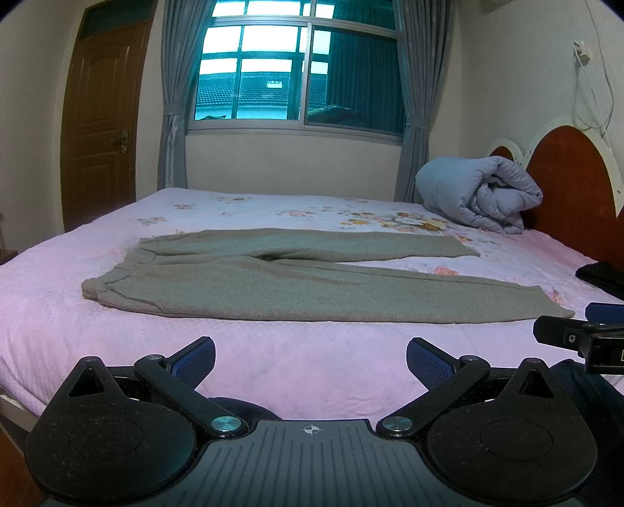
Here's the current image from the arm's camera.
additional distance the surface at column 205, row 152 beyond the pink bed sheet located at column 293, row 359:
149 cm
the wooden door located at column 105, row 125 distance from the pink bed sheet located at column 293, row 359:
228 cm
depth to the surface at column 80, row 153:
159 cm
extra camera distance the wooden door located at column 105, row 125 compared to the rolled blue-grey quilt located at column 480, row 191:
52 cm
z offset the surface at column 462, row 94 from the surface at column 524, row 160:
55 cm
